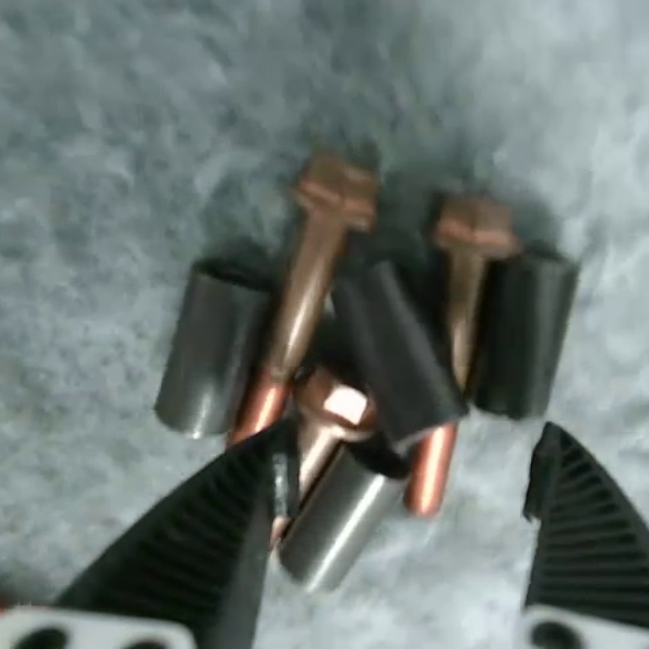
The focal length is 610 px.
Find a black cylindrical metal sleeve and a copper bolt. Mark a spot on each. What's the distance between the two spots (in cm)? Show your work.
Black cylindrical metal sleeve: at (224, 308), depth ≈ 13.2 cm
Copper bolt: at (475, 234), depth ≈ 12.6 cm
Gap in the image plane ≈ 5.5 cm
Depth gap = 13.2 - 12.6 = 0.6 cm
Total distance = √(gap in the image plane² + depth gap²) = √(5.5² + 0.6²) = 5.5 cm
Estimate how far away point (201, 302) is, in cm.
13.3
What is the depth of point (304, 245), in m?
0.131
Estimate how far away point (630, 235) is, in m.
0.140
